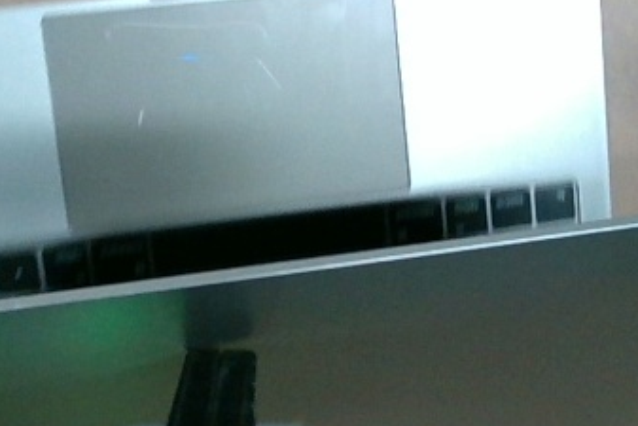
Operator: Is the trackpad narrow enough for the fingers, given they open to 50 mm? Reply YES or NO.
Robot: NO
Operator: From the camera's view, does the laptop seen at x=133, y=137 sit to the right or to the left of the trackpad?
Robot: left
